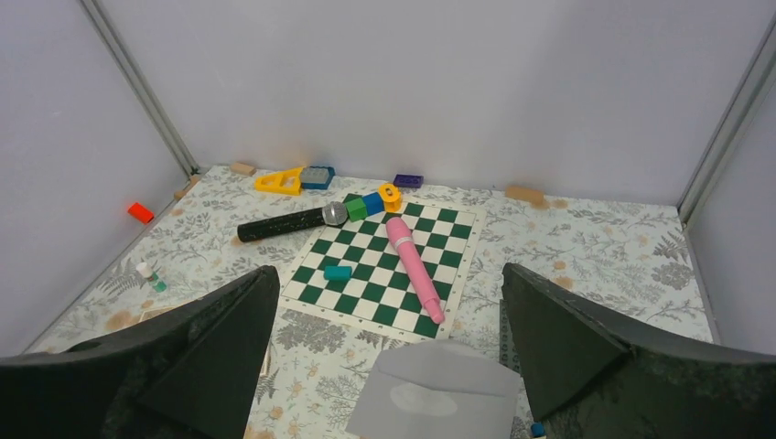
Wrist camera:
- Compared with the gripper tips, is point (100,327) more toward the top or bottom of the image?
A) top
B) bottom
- B
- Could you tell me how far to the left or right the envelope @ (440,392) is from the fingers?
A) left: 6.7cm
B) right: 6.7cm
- B
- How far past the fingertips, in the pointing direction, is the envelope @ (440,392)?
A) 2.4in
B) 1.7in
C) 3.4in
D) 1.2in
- C
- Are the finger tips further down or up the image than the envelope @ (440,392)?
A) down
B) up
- B
